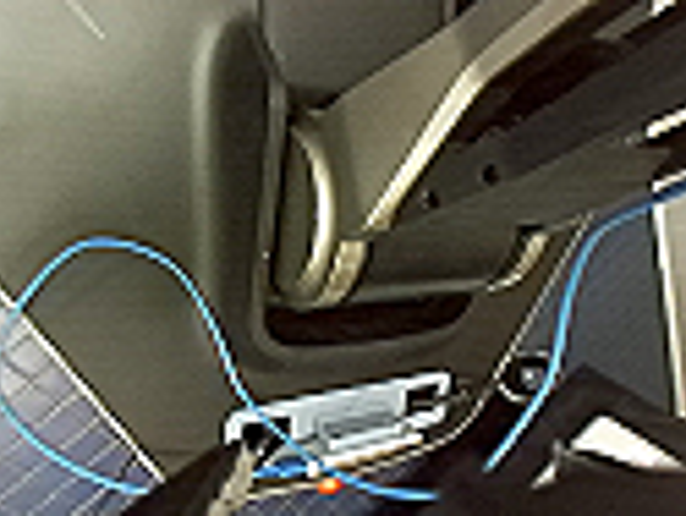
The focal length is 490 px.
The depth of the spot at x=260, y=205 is 0.308 m.
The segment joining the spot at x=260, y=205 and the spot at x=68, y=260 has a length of 0.121 m.
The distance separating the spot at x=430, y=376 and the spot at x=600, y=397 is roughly 0.616 m.
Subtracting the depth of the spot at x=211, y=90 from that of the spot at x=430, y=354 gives 0.140 m.
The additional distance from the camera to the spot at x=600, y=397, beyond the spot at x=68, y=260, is 0.636 m.
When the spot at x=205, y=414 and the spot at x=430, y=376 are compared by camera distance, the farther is the spot at x=430, y=376.
